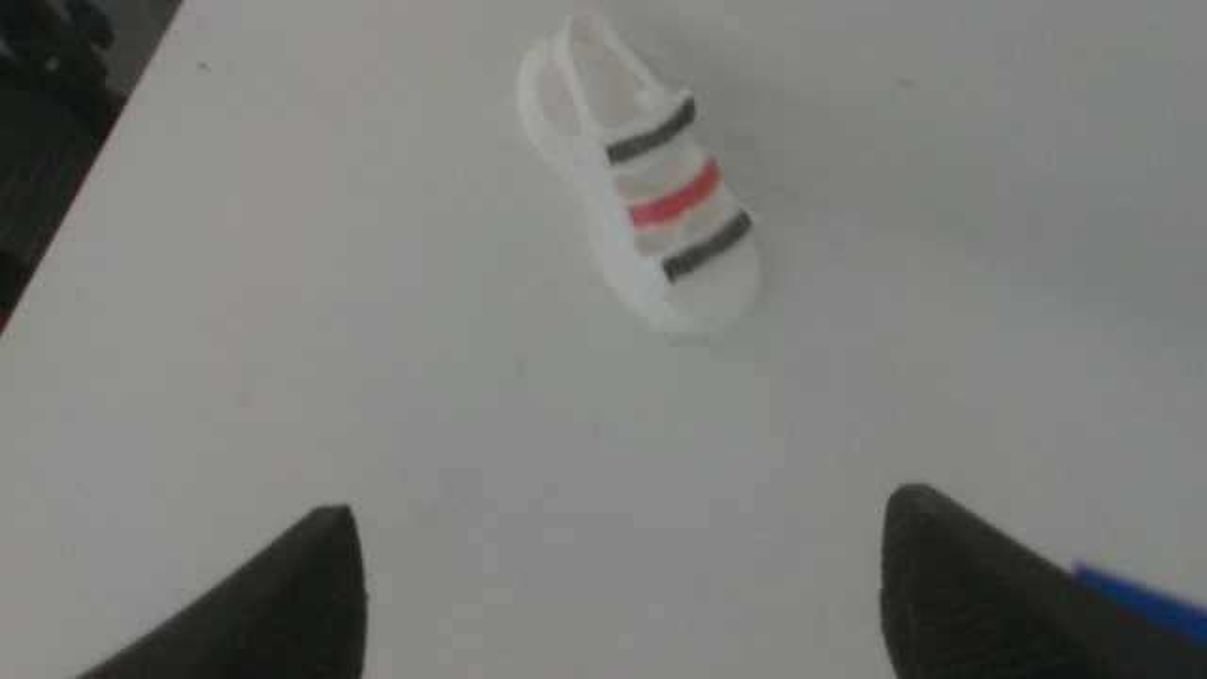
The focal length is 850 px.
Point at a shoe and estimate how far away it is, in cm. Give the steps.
Location: (645, 182)
Edge pixels: (582, 209), (701, 144)
Apparent size = √((701 - 582)² + (209 - 144)²) = 136 px
Physical size ≈ 5.2 cm
Distance = focal length × physical size / apparent size = 850 × 5.2 / 136 = 32.5 cm
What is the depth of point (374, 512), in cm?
30.3
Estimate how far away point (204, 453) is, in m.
0.30
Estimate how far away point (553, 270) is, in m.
0.34
